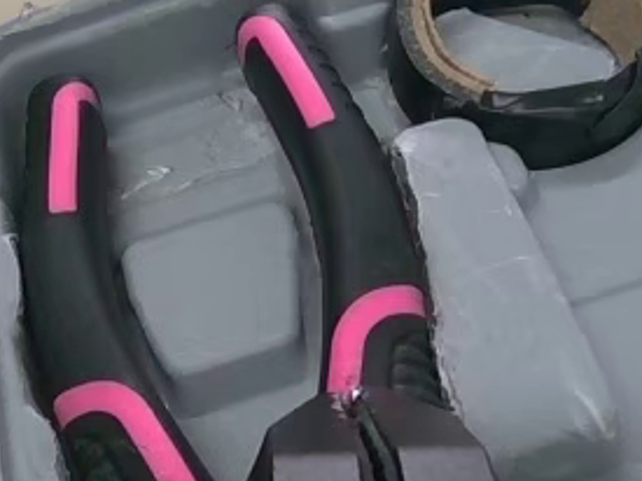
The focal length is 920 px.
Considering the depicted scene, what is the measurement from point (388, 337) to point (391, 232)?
0.68 inches

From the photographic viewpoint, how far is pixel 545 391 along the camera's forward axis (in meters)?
0.115

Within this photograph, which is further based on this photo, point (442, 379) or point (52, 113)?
point (52, 113)

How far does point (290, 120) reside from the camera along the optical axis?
0.141m

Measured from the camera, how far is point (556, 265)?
5.10 inches

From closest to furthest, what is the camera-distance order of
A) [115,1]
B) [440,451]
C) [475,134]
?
[440,451] → [475,134] → [115,1]

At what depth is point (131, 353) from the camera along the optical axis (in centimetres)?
12.3

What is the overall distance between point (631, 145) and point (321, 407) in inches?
2.79

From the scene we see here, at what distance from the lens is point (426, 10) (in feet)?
0.487

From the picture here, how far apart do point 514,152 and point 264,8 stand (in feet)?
0.157

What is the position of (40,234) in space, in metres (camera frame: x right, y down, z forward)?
(-0.041, -0.001, 0.133)

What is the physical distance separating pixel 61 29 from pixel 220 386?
0.229ft

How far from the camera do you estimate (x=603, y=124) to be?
0.139 m

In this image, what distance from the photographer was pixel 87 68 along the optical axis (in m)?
0.159

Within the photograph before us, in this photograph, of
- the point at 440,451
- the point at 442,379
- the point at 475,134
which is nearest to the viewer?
the point at 440,451

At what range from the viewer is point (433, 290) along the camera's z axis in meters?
0.122

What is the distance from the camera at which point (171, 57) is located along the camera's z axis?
162mm

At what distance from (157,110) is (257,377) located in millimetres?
57

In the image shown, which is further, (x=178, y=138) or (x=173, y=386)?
(x=178, y=138)

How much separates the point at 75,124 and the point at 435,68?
2.21 inches

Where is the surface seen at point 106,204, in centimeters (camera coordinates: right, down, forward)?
(-3.4, -0.6, 14.4)

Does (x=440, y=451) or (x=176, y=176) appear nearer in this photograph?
(x=440, y=451)

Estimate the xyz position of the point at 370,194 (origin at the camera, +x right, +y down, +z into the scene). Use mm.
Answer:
(7, -6, 128)
